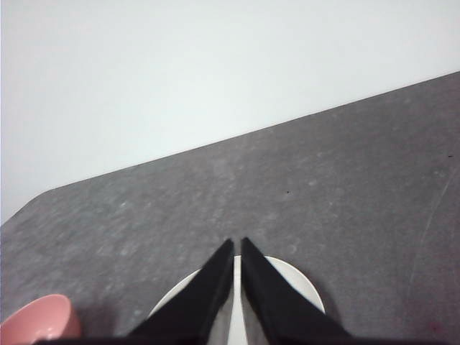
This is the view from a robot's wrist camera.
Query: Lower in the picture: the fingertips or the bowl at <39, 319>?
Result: the bowl at <39, 319>
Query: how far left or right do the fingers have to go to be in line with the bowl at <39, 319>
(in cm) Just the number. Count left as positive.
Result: 25.1
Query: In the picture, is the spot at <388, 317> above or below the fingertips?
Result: below
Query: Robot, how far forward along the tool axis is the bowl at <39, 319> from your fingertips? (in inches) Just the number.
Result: 8.4
